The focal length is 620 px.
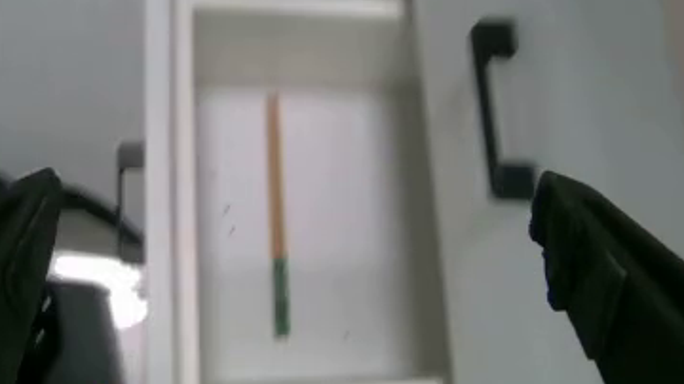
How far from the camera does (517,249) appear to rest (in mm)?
368

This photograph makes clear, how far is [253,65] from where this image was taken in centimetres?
57.9

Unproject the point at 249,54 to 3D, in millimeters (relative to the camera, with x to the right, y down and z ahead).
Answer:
(-85, -124, 559)

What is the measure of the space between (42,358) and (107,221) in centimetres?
16.6

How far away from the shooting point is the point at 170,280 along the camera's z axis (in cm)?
38.3

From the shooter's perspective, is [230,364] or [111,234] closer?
[230,364]

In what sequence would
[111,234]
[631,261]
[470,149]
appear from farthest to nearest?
[111,234] > [470,149] > [631,261]

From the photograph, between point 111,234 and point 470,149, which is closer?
point 470,149

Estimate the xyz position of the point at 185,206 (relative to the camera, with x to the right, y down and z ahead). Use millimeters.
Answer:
(-110, 10, 421)

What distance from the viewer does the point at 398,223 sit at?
2.004 feet

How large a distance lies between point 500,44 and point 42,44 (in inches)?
31.43

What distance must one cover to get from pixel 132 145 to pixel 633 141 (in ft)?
2.500

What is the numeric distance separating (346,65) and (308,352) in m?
0.271

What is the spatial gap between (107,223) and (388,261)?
324mm

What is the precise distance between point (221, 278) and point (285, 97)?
0.188 metres

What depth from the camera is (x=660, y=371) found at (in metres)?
0.087

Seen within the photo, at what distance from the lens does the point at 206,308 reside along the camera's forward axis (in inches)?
21.67

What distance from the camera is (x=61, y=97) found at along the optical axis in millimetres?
900

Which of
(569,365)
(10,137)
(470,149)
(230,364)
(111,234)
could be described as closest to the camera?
(569,365)

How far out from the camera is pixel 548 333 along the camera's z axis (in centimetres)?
34.1

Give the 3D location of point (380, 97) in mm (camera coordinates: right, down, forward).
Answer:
(36, -94, 637)

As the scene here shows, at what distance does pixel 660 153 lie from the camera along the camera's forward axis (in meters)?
0.268

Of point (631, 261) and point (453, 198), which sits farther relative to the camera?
point (453, 198)
